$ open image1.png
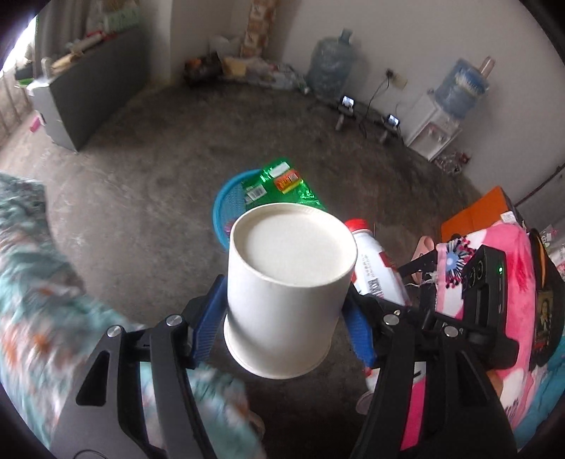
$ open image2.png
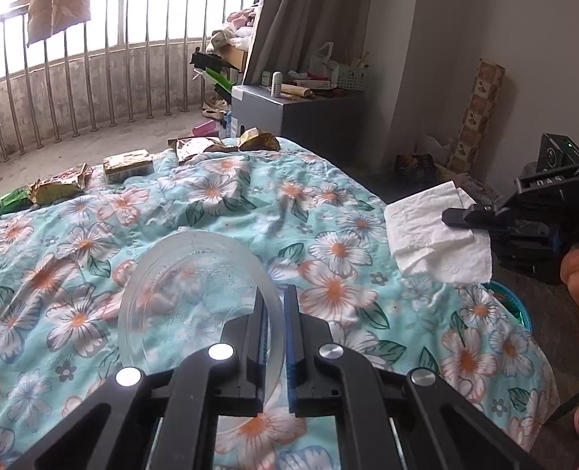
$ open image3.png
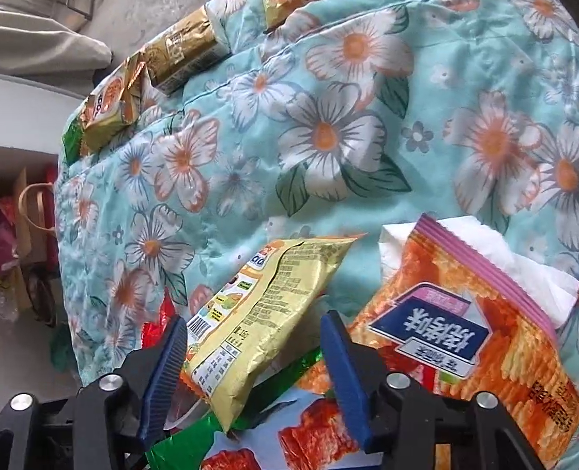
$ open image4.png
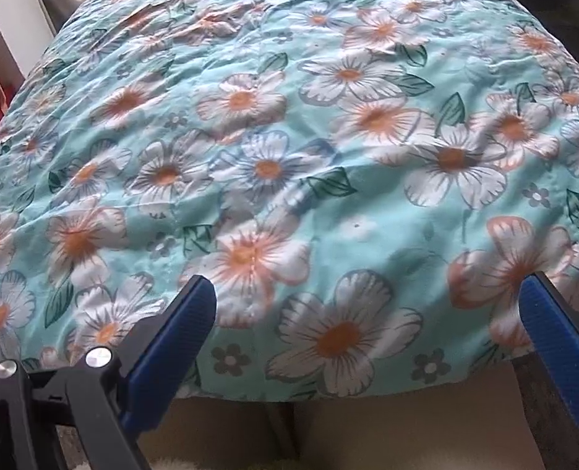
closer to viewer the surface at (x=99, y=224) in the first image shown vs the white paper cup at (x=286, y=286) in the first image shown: The white paper cup at (x=286, y=286) in the first image shown.
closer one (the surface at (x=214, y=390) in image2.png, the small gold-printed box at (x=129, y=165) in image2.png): The surface at (x=214, y=390) in image2.png.
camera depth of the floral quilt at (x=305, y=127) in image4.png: 23 cm.
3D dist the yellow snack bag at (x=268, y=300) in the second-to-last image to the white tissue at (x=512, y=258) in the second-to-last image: 12 cm.
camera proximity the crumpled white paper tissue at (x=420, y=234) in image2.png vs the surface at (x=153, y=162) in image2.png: The crumpled white paper tissue at (x=420, y=234) in image2.png.
